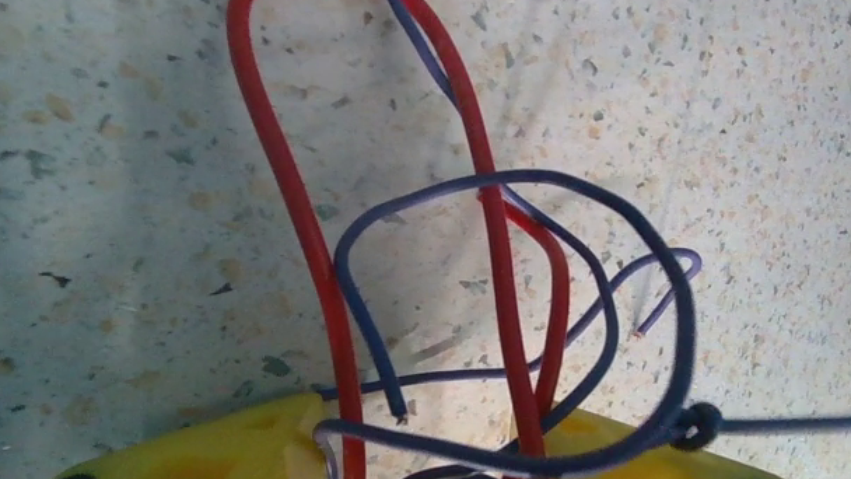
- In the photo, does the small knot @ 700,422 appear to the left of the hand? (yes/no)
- no
